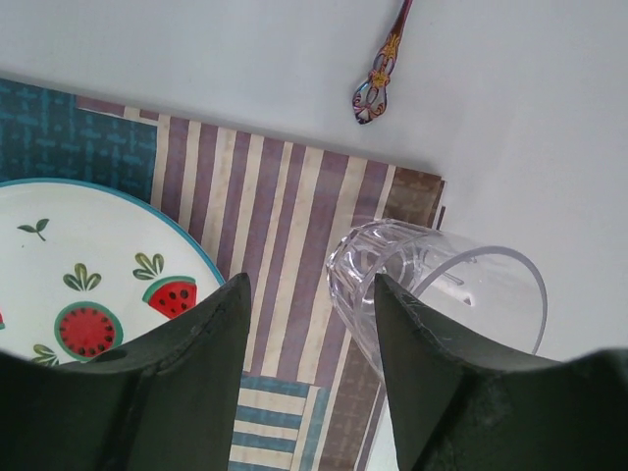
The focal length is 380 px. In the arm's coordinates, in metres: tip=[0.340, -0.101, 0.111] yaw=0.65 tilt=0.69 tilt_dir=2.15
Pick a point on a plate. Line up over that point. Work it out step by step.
Plate: pixel (99, 269)
Going straight down, the gripper lands at: (304, 237)
Gap right in the image ≈ -0.127 m
Gap up in the image ≈ -0.017 m
Image right, in the arm's axes = (cos(yaw), sin(yaw)) = (cos(0.65), sin(0.65)) = (0.796, 0.605)
Image up, in the arm's axes = (-sin(yaw), cos(yaw)) = (-0.605, 0.796)
Move = gap right · image right + gap up · image up = -0.127 · (0.796, 0.605) + (-0.017) · (-0.605, 0.796) = (-0.091, -0.090) m
Target = tip + move = (0.340, -0.101) + (-0.091, -0.090) = (0.249, -0.191) m
Distance to move = √((-0.091)² + (-0.090)²) = 0.128 m
Lined up before moving (within 0.02 m)? 0.128 ≥ 0.02, so no
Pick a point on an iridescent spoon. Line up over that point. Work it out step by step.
Iridescent spoon: pixel (369, 97)
Going straight down, the gripper lands at: (304, 237)
Gap right in the image ≈ 0.039 m
Gap up in the image ≈ 0.085 m
Image right, in the arm's axes = (cos(yaw), sin(yaw)) = (cos(0.65), sin(0.65)) = (0.796, 0.605)
Image up, in the arm's axes = (-sin(yaw), cos(yaw)) = (-0.605, 0.796)
Move = gap right · image right + gap up · image up = 0.039 · (0.796, 0.605) + 0.085 · (-0.605, 0.796) = (-0.020, 0.091) m
Target = tip + move = (0.340, -0.101) + (-0.020, 0.091) = (0.320, -0.010) m
Distance to move = √((-0.020)² + 0.091²) = 0.093 m
Lined up before moving (within 0.02 m)? 0.093 ≥ 0.02, so no
